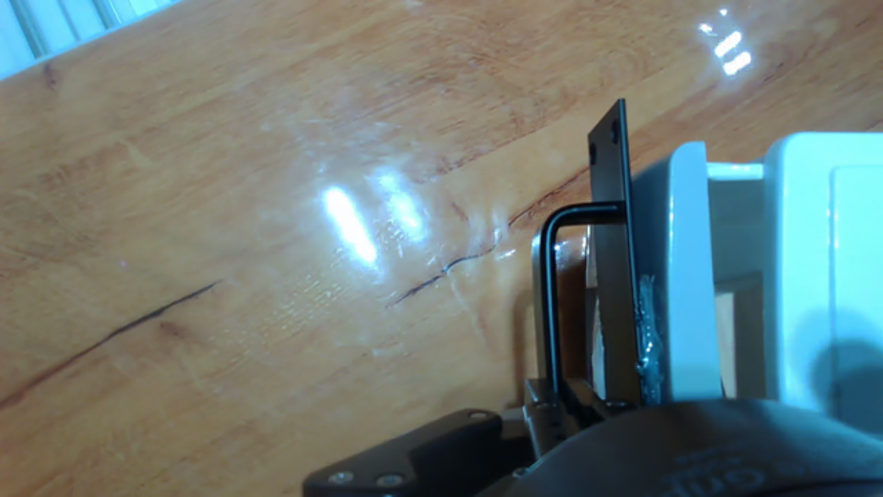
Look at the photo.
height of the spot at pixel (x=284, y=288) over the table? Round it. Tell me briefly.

Its height is 0 centimeters.

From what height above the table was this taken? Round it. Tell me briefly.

It's 38 centimeters up.

